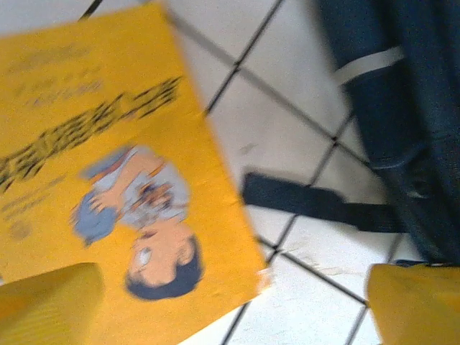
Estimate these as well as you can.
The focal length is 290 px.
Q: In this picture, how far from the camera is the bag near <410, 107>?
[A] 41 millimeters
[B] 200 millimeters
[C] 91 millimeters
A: B
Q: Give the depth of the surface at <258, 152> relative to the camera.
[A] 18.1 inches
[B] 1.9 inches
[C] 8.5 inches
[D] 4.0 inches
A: C
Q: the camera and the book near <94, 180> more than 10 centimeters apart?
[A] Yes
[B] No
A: A
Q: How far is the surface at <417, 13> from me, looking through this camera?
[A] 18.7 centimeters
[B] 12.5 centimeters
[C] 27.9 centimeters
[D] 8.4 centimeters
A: A
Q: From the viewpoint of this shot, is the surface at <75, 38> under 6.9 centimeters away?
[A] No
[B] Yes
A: A
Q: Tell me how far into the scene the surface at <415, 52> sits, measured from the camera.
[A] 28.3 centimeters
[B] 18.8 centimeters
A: B
